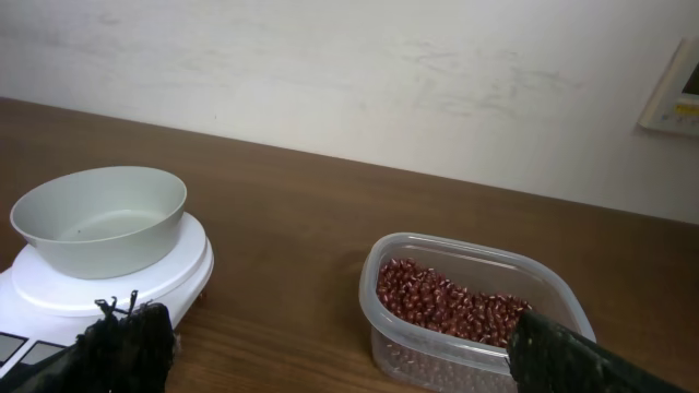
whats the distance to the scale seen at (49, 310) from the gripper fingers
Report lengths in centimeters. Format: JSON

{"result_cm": 26.7}

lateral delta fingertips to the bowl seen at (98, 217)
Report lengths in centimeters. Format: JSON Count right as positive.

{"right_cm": -23.4}

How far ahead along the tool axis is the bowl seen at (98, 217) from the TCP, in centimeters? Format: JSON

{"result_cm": 21.8}

